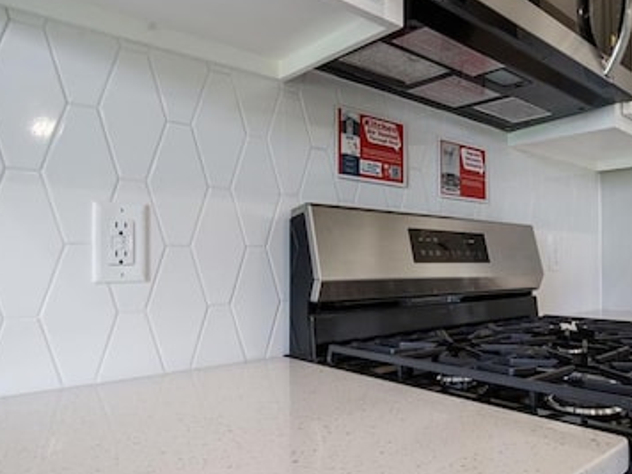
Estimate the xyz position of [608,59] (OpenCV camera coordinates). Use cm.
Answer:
(61, -37, 101)

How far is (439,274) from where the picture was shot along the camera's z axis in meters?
1.07

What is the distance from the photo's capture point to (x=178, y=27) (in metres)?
0.84

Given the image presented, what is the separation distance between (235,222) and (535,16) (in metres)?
0.62

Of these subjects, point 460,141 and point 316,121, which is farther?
point 460,141

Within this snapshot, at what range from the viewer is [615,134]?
1.23 metres

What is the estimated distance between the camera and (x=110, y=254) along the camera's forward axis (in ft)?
2.62

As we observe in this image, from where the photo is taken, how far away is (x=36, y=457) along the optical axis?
1.68 feet

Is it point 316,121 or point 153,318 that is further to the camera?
point 316,121

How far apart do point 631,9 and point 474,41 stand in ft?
1.63

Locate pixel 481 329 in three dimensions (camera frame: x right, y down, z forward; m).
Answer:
(0.36, 0.20, 1.07)

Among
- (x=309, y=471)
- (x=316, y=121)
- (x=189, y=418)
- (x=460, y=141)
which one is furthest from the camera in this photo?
(x=460, y=141)

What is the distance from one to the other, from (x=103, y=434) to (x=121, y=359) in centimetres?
25

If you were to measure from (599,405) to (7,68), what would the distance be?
0.83m

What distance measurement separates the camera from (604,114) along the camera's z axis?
1.18 metres

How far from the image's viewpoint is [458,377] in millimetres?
684

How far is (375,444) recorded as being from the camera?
0.49 m

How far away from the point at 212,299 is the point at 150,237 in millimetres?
138

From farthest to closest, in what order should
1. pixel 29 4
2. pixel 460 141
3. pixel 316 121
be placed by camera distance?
pixel 460 141 > pixel 316 121 > pixel 29 4

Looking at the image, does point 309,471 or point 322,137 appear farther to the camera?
point 322,137

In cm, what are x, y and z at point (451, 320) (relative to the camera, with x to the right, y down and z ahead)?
(29, 18, 108)

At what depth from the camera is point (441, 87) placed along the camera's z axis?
1.07 meters

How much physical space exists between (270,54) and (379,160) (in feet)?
1.07
